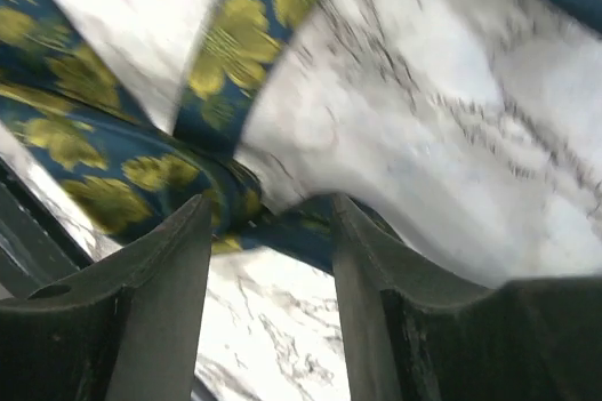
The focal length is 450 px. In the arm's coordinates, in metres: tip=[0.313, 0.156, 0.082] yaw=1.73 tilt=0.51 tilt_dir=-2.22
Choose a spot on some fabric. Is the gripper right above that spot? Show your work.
Fabric: pixel (8, 42)
Spot straight below the gripper: (324, 125)
Gap right in the image: about -0.163 m
Gap up in the image: about 0.027 m
Image right, in the arm's axes = (cos(yaw), sin(yaw)) = (cos(1.73), sin(1.73)) = (-0.159, 0.987)
Image up, in the arm's axes = (-sin(yaw), cos(yaw)) = (-0.987, -0.159)
Move = gap right * image right + gap up * image up = -0.163 * (-0.159, 0.987) + 0.027 * (-0.987, -0.159) = (-0.001, -0.165) m
New position = tip + move = (0.313, 0.156) + (-0.001, -0.165) = (0.312, -0.009) m
Distance to move = sqrt((-0.001)^2 + (-0.165)^2) = 0.165 m
Lined up (within 0.02 m)? 0.165 >= 0.02, so no
